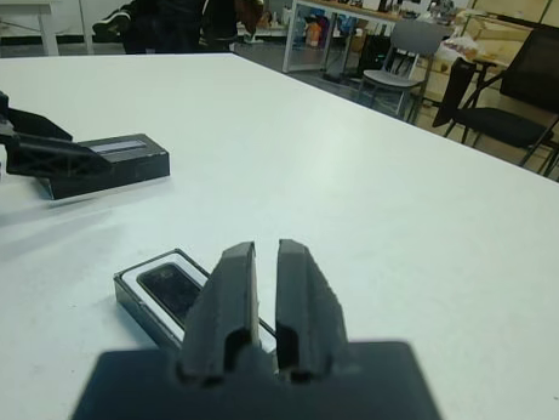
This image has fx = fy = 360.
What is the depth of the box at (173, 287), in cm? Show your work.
Real size ≈ 5.1 cm
Endpoints: (137, 322), (198, 265)
Size in the image = √((198 - 137)² + (322 - 265)²) = 83 px
Distance from the camera = focal length · real size / size in the image = 360 · 5.1 / 83 = 22.1 cm
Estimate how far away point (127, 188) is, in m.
0.339
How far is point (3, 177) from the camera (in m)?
0.325
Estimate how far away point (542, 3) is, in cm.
218.3
